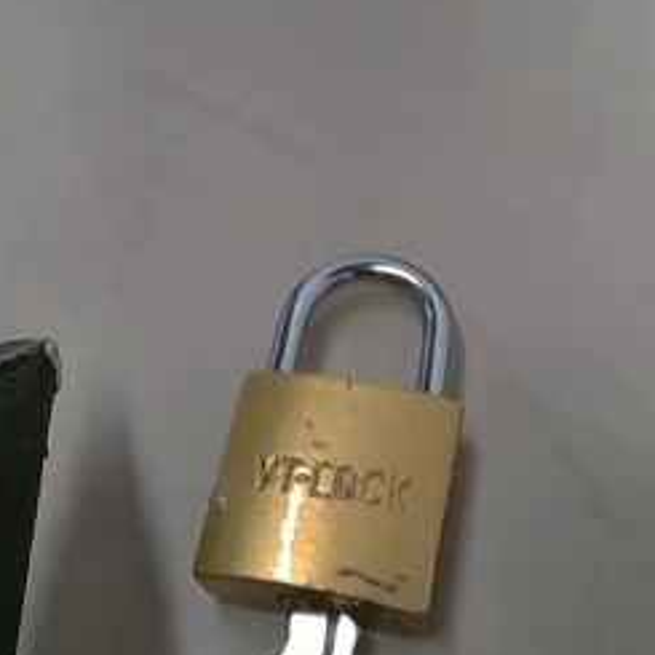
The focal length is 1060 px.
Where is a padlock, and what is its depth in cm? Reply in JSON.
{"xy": [335, 466], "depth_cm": 10.3}
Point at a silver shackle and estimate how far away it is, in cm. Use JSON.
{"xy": [348, 271], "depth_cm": 12.7}
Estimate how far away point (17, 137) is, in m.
0.146
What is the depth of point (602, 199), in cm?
13.2
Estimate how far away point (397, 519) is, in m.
0.101
